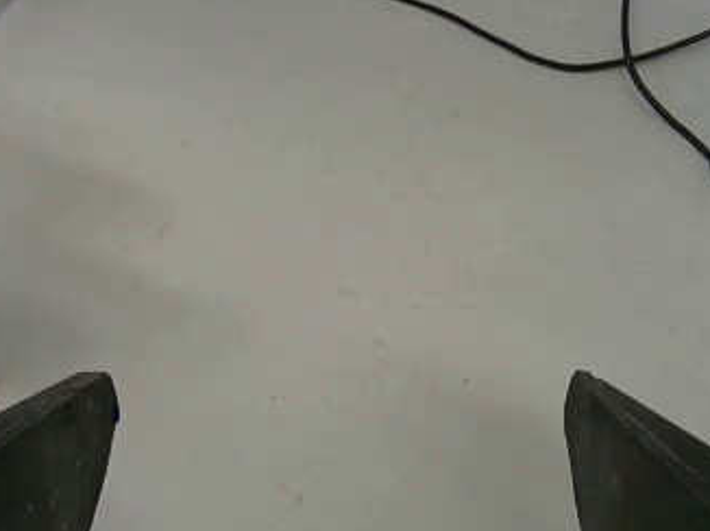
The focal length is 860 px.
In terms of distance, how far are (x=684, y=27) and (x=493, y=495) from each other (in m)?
0.18

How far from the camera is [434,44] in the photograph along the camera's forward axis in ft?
1.18

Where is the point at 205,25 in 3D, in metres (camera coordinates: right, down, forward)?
(-0.074, -0.119, 0.430)

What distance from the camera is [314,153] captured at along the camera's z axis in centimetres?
36.3

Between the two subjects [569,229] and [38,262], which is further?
[38,262]

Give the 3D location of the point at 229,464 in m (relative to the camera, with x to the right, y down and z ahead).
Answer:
(-0.046, 0.074, 0.315)

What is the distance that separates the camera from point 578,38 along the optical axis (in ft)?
1.08

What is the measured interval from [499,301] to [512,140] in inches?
2.58

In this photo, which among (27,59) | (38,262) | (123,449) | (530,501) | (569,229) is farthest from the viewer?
(27,59)

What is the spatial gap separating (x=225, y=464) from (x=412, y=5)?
209mm

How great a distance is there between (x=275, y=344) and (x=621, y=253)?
133mm

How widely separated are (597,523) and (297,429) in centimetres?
19.0

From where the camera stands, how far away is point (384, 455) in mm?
290

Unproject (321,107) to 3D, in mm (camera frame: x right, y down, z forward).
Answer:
(-14, -68, 372)

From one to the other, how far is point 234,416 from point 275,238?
0.07 metres

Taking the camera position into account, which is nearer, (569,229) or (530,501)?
(530,501)

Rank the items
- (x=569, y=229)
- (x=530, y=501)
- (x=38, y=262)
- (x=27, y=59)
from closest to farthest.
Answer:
(x=530, y=501), (x=569, y=229), (x=38, y=262), (x=27, y=59)

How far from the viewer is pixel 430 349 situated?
0.30 meters

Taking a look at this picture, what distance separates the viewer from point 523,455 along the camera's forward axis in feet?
0.88

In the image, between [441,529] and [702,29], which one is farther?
[702,29]

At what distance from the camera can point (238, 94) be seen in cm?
39.8

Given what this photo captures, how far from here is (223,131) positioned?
392 millimetres

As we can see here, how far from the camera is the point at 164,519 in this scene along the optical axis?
318 mm
